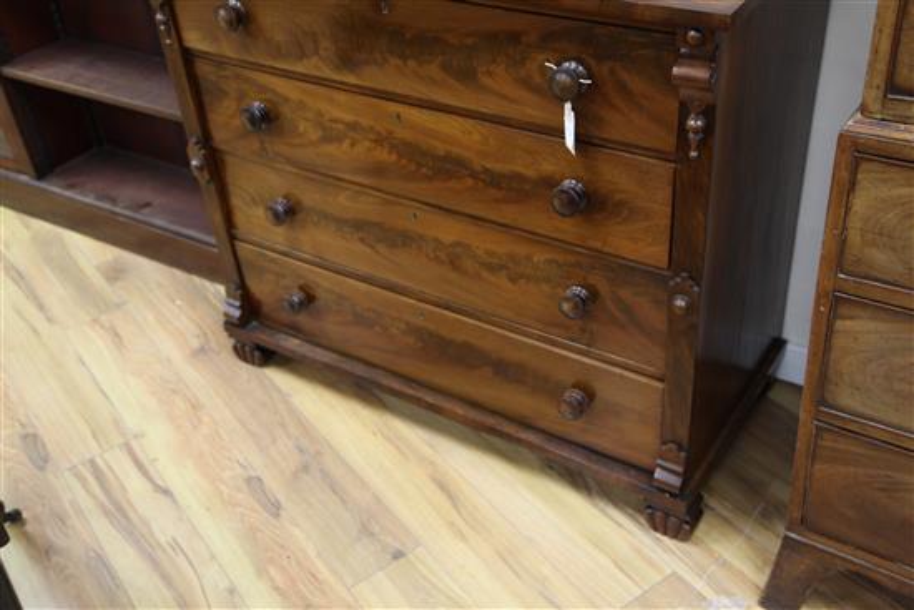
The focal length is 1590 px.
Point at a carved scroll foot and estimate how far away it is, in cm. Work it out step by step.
Pixel: (673, 521)
Edge pixels: (647, 521), (700, 517)
Apparent size = sqrt((700 - 647)^2 + (521 - 517)^2) = 53 px
True size ≈ 11.0 cm
Depth = focal length * true size / apparent size = 1590 * 11.0 / 53 = 330.0 cm
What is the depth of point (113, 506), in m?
3.471
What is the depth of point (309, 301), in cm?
363.2
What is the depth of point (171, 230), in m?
4.170
